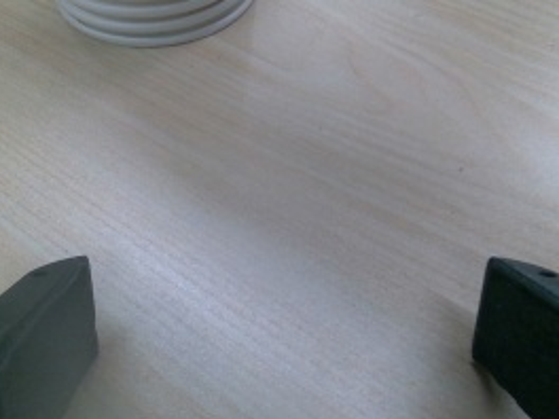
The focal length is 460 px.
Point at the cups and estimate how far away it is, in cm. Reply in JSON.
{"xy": [151, 22], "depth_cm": 13.9}
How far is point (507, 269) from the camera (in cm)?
7.9
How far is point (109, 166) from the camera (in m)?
0.125
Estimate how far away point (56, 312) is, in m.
0.073
